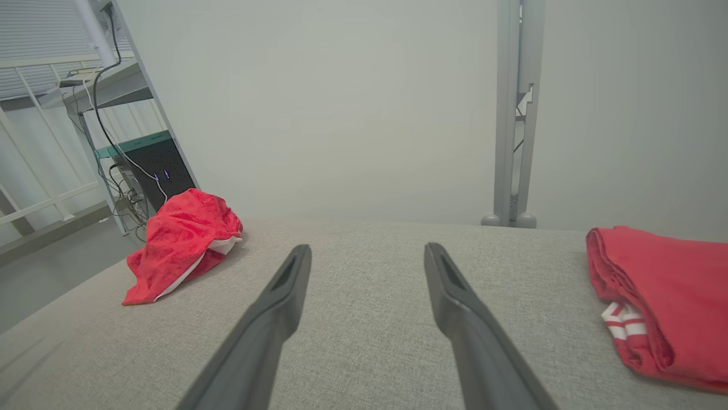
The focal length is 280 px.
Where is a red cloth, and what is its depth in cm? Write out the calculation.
Position in the image: (195, 224)
Opposite edges: (147, 227), (197, 276)
Apparent span = sqrt((197 - 147)**2 + (276 - 227)**2) = 70 px
Physical span ~ 9.2 cm
Depth = focal length * physical span / apparent span = 280 * 9.2 / 70 = 36.8 cm
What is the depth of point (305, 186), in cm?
81.3
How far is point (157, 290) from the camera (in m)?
0.322
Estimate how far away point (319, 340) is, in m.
0.227
